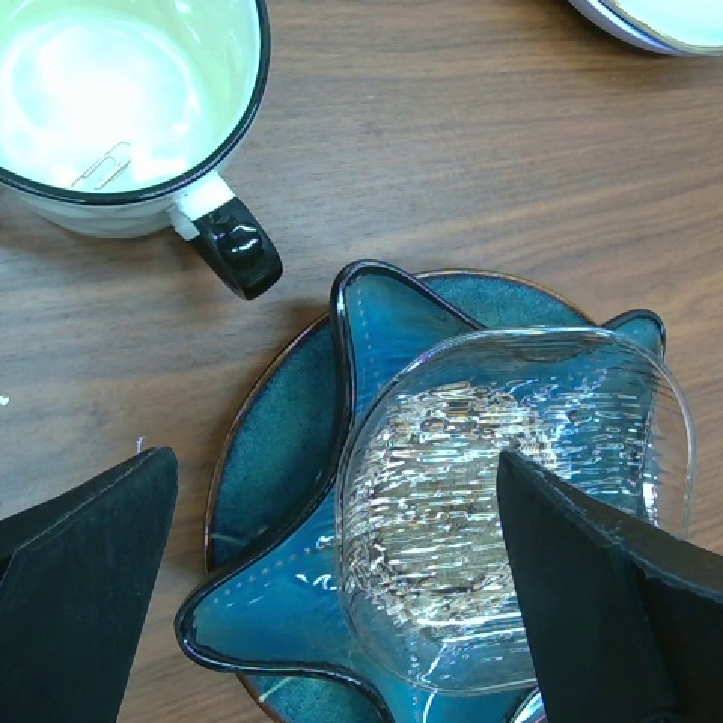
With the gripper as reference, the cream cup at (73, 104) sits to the left.
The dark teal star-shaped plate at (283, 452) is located 8 cm from the end effector's fingertips.
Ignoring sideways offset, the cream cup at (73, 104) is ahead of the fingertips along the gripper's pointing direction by 13 cm.
